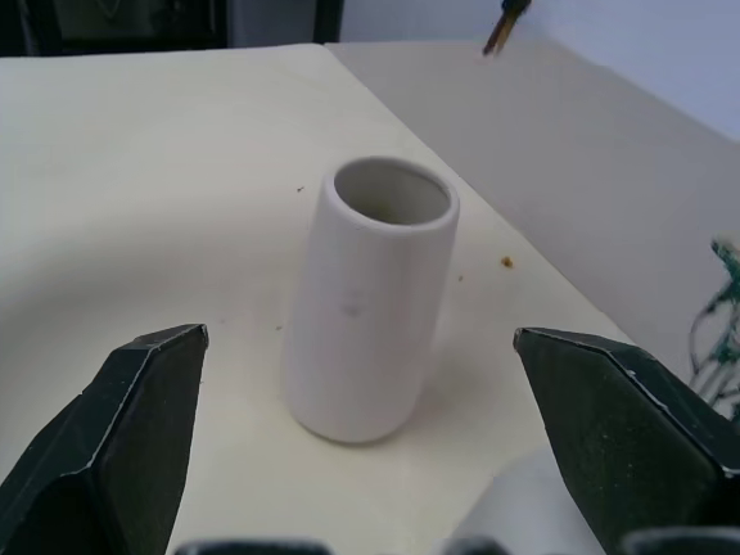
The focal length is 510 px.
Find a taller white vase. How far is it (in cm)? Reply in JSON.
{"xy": [382, 239], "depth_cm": 19.9}
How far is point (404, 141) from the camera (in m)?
0.547
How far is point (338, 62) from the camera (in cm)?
67.2
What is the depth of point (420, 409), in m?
0.307
